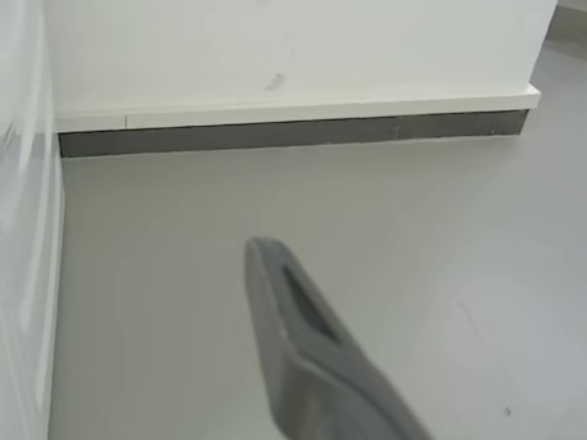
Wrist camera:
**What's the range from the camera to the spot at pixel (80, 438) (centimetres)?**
It's 57 cm away.

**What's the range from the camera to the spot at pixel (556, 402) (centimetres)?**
It's 68 cm away.

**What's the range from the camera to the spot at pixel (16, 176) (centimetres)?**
It's 43 cm away.

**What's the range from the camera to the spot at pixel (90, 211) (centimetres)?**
It's 83 cm away.

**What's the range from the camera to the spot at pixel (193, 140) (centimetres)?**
It's 95 cm away.

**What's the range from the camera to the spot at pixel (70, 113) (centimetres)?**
It's 87 cm away.

